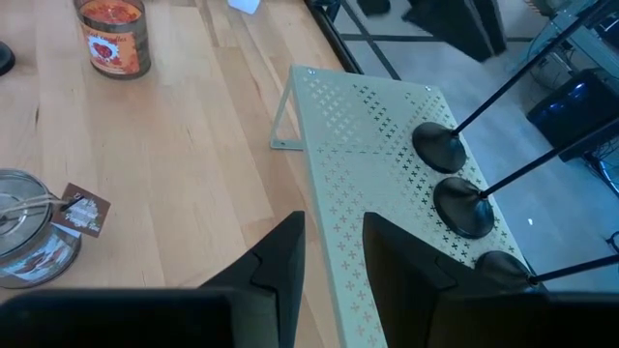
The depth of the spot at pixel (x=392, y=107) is 14.9in.
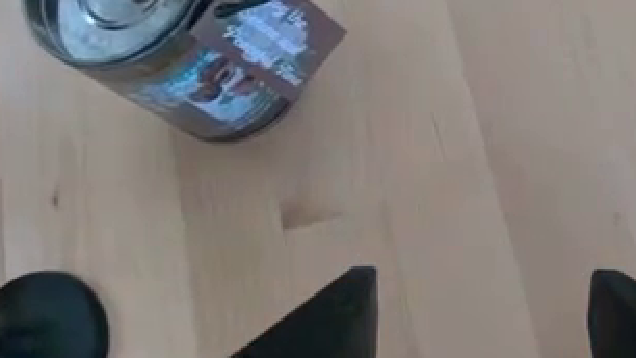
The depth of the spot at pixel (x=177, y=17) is 9.4in.
